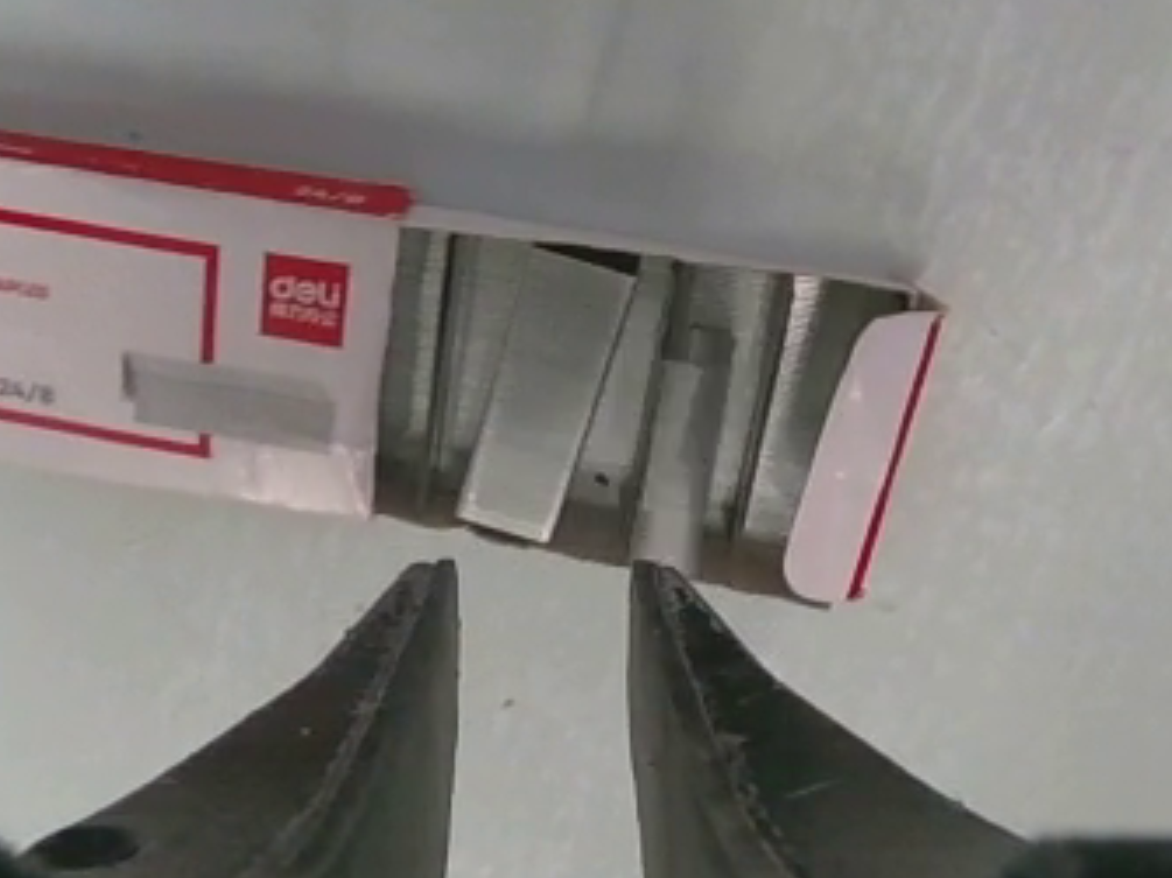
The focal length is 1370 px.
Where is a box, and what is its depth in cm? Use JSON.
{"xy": [96, 309], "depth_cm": 15.9}
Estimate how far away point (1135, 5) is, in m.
0.143
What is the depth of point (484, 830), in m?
0.195
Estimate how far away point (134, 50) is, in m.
0.158
